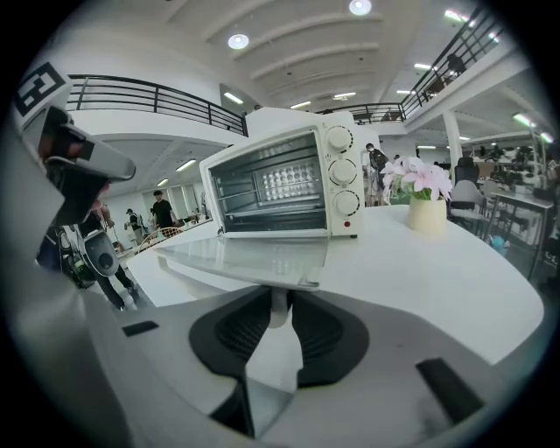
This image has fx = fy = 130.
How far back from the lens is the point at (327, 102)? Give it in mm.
6277mm
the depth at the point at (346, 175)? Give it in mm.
229mm
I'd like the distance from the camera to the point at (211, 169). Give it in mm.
372mm
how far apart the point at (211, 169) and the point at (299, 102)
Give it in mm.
9389mm
